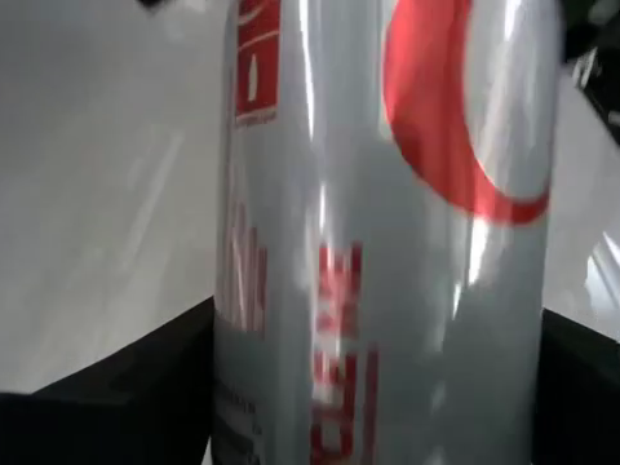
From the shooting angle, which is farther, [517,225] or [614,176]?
[614,176]

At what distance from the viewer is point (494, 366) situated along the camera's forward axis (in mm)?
61

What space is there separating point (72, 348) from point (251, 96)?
142 millimetres

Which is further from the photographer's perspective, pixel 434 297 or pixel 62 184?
pixel 62 184

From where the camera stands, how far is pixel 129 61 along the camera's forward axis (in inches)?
11.46

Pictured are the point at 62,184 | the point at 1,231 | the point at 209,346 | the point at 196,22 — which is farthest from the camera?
the point at 196,22

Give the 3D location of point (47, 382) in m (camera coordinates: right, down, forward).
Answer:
(-0.096, 0.055, 0.151)

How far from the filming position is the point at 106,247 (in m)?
0.193

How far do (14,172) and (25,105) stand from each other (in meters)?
0.056

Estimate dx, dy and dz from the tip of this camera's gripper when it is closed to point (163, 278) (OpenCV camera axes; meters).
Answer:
(-0.078, 0.001, 0.081)

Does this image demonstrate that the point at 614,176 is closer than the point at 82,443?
No

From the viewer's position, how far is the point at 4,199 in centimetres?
19.5

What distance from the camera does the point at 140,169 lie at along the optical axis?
0.229m

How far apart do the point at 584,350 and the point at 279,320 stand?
0.176ft

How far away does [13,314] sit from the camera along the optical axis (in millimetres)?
164

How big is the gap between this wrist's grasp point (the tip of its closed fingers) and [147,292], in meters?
0.111

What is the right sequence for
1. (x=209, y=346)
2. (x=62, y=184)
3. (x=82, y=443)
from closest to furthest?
(x=82, y=443)
(x=209, y=346)
(x=62, y=184)

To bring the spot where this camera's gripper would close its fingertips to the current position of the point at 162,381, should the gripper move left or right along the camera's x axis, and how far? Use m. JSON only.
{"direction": "left", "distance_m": 0.033}

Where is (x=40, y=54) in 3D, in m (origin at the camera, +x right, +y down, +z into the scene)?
(-0.175, -0.116, 0.271)

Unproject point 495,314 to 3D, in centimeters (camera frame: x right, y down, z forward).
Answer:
(2.7, 1.2, 6.1)

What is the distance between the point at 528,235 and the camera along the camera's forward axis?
0.063m

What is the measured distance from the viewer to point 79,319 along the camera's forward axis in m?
0.169

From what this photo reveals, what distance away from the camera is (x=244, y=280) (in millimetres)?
66

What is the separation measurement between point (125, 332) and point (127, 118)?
14.3 cm

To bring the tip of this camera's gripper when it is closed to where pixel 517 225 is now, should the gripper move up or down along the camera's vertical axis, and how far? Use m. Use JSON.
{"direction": "up", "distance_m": 0.021}

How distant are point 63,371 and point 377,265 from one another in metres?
0.148

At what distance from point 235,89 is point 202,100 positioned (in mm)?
231
